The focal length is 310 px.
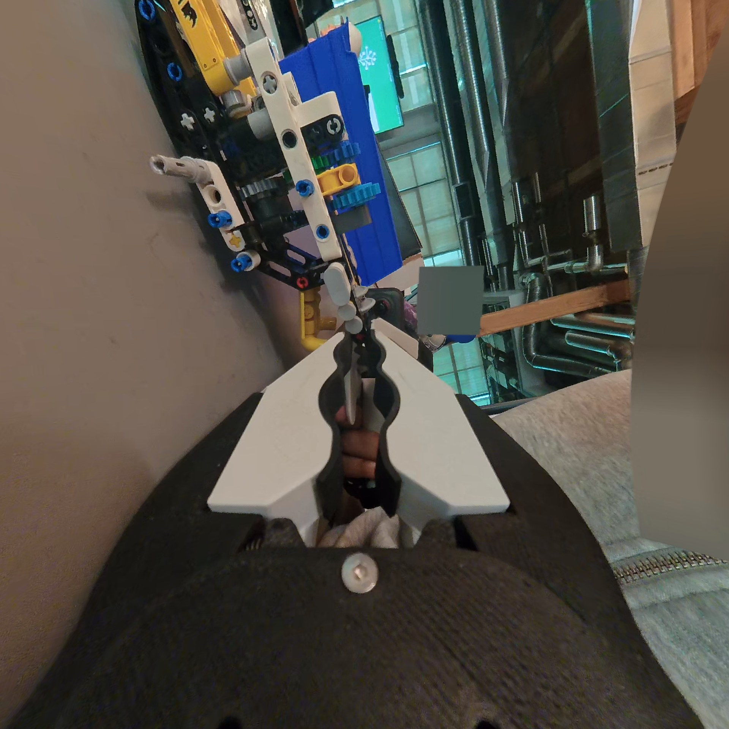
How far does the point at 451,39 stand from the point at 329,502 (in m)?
6.780

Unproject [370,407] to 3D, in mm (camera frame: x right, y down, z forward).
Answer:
(4, 35, 249)

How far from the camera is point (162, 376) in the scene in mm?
85

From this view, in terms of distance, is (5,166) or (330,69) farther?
(330,69)

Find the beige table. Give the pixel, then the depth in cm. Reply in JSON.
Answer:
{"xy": [79, 355], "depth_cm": 6.4}

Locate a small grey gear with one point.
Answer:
(365,302)

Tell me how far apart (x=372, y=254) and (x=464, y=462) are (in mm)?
394

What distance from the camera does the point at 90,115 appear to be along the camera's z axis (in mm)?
82

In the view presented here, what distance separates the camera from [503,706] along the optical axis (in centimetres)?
3.8

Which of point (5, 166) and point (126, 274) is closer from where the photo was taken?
point (5, 166)

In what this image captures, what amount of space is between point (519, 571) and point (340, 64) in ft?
1.641

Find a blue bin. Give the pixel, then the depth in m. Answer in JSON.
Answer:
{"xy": [355, 118], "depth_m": 0.376}

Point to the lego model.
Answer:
(284, 177)

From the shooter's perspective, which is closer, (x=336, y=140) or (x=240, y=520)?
(x=240, y=520)

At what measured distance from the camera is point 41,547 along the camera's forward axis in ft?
0.165

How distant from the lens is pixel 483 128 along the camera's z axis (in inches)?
178.30

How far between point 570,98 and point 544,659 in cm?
458.7

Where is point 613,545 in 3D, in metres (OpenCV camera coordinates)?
(0.149, 0.108, 0.183)

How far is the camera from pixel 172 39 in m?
0.103

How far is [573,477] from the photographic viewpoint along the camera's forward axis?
221mm

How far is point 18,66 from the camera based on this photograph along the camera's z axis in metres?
0.066
